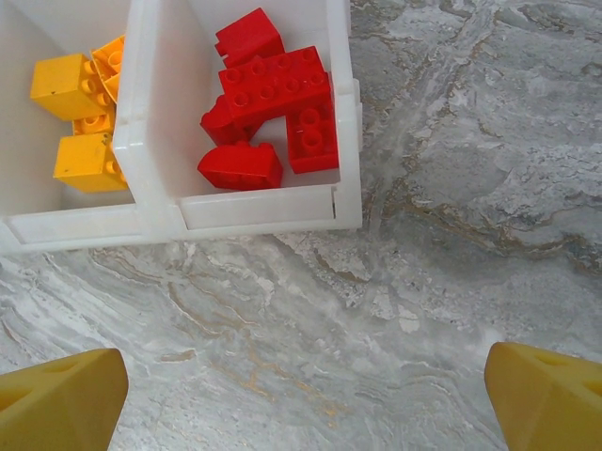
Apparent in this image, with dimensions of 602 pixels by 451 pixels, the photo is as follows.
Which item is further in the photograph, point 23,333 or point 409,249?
point 23,333

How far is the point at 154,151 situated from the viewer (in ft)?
0.66

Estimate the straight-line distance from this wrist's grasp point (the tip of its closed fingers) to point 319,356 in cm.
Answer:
13.8

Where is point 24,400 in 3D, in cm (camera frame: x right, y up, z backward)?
(-5.0, -3.2, -6.6)

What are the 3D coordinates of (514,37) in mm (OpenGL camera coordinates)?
(151, 135, -259)

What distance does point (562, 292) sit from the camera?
0.21m

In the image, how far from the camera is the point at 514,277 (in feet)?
0.71

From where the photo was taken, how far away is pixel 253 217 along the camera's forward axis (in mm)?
215

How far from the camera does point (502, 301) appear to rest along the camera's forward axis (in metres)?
0.21

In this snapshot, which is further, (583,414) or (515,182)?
(515,182)

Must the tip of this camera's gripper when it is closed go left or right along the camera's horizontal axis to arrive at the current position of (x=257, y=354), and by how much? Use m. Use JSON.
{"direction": "left", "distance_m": 0.029}

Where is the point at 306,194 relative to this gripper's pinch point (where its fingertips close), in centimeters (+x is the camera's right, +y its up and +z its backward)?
(0.1, 5.3, -11.3)

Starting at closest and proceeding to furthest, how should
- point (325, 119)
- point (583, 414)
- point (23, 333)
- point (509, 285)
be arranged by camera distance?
point (583, 414) < point (509, 285) < point (325, 119) < point (23, 333)

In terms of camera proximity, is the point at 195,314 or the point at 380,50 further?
the point at 380,50

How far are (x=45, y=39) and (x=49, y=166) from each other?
0.10 metres

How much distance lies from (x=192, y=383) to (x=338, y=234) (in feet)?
0.44

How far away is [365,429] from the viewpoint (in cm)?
20.8

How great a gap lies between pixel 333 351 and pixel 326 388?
21 millimetres

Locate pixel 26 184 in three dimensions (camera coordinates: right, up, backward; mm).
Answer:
(-194, 29, -256)

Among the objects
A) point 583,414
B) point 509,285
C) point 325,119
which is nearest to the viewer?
point 583,414

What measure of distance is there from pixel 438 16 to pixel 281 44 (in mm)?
122

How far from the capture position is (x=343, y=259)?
0.779 ft

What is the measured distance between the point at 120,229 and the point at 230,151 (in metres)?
0.09

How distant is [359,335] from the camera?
0.22 metres

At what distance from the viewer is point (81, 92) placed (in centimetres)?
25.7

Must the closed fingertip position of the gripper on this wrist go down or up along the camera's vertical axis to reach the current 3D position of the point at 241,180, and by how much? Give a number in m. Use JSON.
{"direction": "up", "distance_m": 0.064}

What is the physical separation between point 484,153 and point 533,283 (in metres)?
0.09
